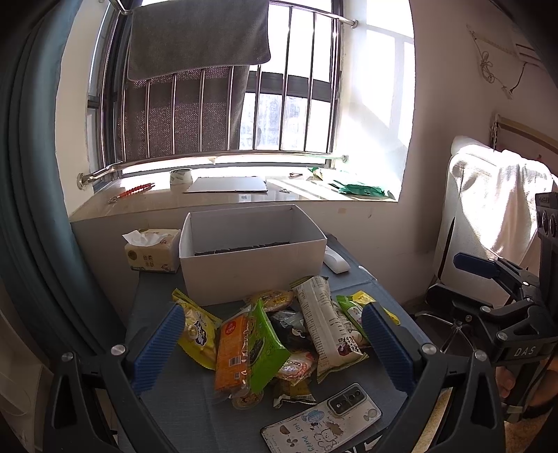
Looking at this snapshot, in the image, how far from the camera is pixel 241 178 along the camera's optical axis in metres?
0.812

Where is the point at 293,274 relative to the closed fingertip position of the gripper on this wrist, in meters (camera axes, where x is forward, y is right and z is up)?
(0.306, 0.037, -0.032)

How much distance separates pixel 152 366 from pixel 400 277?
3.922 feet

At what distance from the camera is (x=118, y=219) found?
19.42 inches

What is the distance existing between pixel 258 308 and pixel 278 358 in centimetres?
10.4

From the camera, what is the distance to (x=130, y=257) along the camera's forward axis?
1.446ft

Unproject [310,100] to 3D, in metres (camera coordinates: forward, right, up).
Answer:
(0.867, 0.174, 0.682)

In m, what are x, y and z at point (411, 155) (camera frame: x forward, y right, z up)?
(0.652, 0.521, 0.328)

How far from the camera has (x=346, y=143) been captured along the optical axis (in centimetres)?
102.0

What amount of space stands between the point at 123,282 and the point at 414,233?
1217 mm

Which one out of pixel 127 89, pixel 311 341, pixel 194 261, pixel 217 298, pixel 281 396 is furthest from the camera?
pixel 127 89

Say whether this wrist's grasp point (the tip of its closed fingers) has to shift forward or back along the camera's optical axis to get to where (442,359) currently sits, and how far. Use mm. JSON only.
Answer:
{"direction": "back", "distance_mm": 76}

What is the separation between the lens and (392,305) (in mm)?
421

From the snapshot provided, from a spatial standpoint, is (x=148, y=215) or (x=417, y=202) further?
(x=417, y=202)

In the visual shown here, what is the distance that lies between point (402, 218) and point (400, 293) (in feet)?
1.796

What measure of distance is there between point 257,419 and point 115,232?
593mm

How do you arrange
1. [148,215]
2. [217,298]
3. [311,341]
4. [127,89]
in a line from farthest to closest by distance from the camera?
[127,89], [148,215], [217,298], [311,341]

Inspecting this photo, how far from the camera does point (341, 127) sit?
1.030 meters

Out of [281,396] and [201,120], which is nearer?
[281,396]

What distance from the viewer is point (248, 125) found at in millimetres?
886

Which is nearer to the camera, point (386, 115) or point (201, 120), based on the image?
point (386, 115)

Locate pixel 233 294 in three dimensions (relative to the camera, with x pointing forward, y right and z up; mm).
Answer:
(409, -82, -104)

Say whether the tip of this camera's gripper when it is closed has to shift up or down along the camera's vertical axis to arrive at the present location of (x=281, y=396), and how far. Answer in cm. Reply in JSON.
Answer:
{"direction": "down", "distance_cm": 17.4}

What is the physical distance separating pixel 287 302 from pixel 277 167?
2.953ft

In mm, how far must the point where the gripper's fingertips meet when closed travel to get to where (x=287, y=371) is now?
178

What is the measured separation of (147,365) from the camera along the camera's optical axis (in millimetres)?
65

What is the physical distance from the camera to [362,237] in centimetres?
77.3
